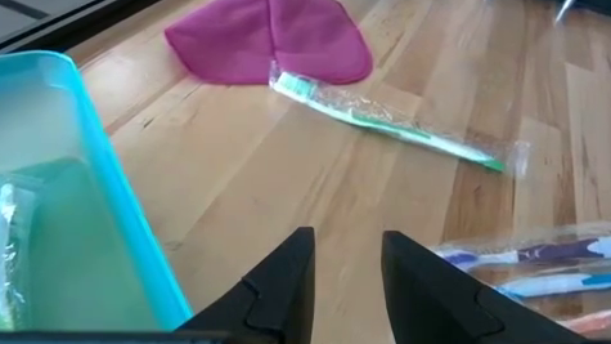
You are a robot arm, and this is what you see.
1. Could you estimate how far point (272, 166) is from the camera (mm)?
281 millimeters
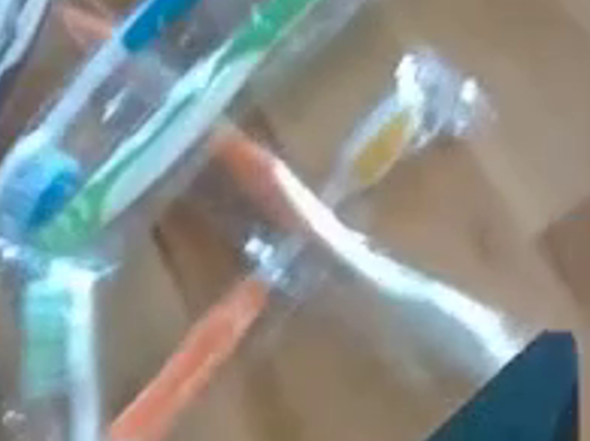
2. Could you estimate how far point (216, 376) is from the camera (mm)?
267 millimeters
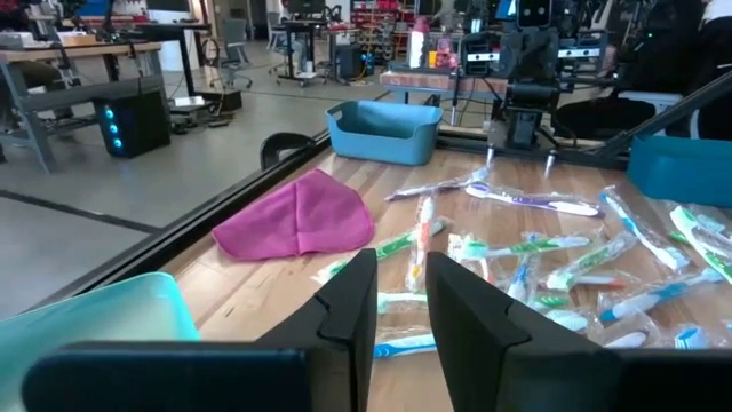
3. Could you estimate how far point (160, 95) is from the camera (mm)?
3410 millimeters
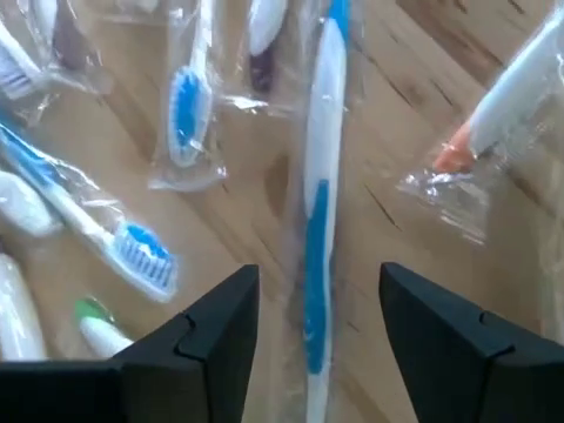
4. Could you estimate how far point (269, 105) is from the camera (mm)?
126 millimeters
